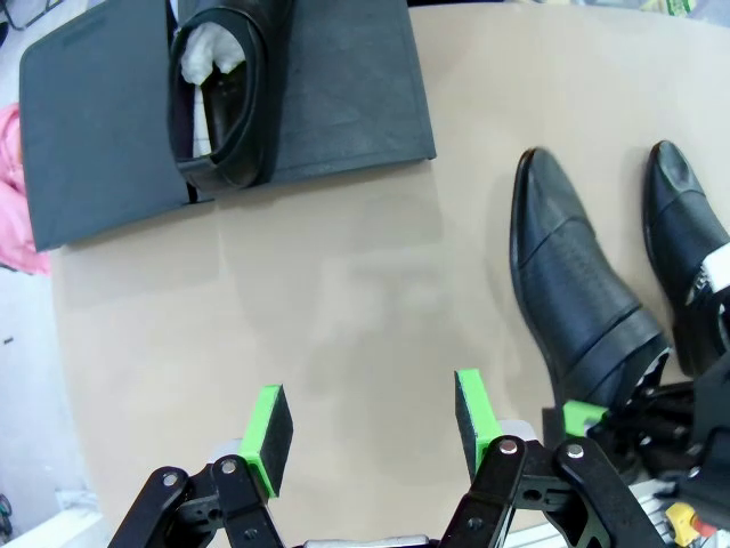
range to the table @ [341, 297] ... 15.5 in
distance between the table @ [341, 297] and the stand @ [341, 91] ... 7.4 in
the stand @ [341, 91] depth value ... 12.9 in
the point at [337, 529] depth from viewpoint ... 15.0 in
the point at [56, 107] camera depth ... 12.8 in
